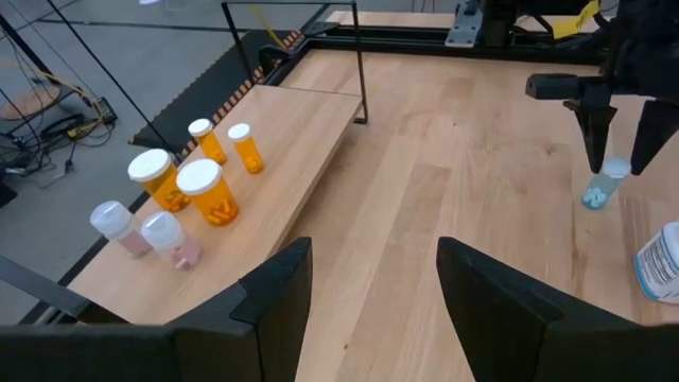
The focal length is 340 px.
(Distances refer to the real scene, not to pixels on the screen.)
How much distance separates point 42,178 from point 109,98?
0.801 meters

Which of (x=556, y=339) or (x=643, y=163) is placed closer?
(x=556, y=339)

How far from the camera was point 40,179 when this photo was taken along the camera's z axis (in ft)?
6.532

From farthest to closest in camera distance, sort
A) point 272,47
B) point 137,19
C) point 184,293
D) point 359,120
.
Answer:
point 137,19
point 272,47
point 359,120
point 184,293

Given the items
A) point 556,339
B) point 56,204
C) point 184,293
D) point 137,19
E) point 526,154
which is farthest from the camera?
point 137,19

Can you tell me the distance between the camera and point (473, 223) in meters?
0.393

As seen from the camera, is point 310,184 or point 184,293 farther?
point 310,184

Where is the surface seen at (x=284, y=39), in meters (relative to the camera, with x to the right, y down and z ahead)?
(-0.456, -1.230, 2.720)

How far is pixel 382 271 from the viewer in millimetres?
371

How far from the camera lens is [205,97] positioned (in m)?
2.294

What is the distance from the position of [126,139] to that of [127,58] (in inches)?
49.92

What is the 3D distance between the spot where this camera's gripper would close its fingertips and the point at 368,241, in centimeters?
29.2

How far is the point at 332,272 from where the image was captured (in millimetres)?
379

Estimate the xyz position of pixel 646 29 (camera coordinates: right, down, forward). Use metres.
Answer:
(0.254, -0.138, 0.284)

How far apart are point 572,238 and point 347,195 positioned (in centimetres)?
25.7

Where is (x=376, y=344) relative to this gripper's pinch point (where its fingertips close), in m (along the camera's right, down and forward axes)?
(0.022, 0.122, 0.213)

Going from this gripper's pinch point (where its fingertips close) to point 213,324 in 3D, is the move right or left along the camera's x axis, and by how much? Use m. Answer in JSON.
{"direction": "left", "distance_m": 0.031}

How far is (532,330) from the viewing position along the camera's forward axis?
6.1 centimetres

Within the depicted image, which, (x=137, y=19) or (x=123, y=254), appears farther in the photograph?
(x=137, y=19)

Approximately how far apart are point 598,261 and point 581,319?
360 mm

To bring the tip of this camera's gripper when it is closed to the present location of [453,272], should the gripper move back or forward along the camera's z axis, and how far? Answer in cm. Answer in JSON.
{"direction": "back", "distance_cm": 1.8}

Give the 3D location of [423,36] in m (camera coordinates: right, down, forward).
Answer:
(0.159, -0.307, 0.665)

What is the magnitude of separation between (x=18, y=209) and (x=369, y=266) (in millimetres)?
2320

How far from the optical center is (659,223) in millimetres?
359

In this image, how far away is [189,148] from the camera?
193.4cm

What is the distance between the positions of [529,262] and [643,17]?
23.5 cm

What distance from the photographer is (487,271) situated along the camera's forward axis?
0.079 meters
